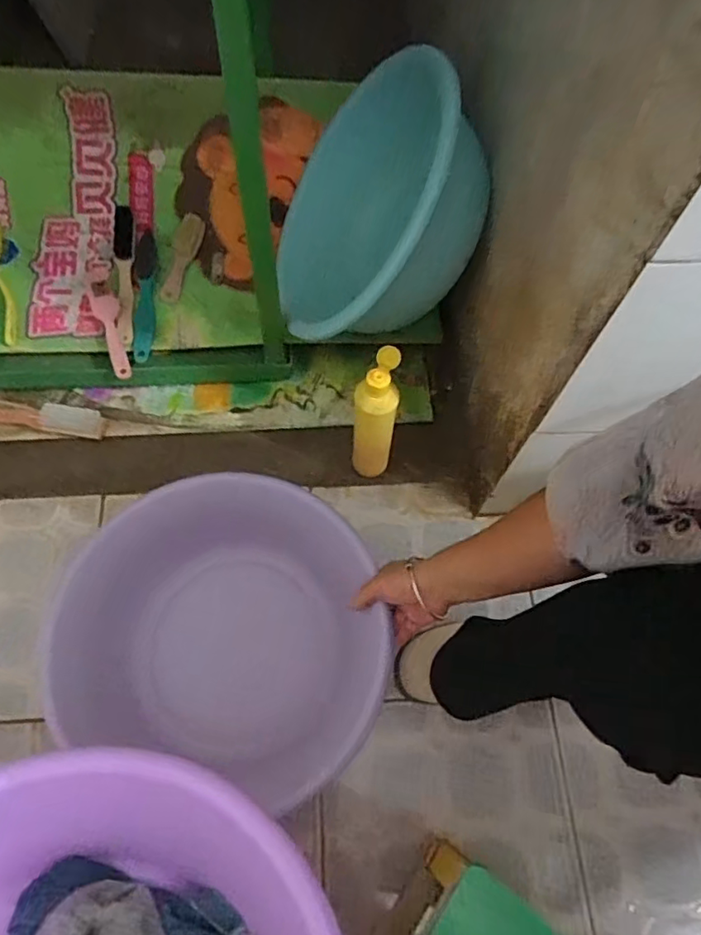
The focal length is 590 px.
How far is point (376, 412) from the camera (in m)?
0.740
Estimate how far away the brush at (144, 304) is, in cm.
92.3
